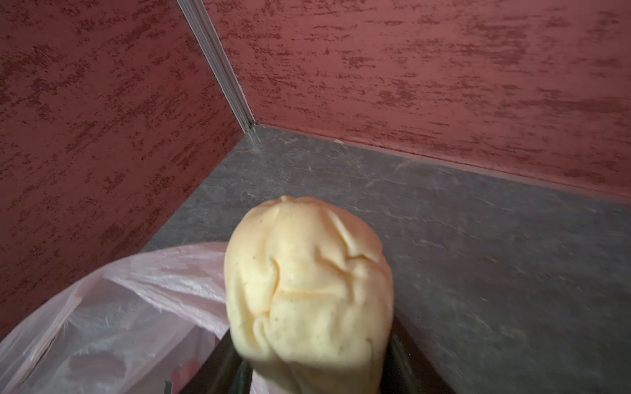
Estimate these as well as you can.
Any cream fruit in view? yes
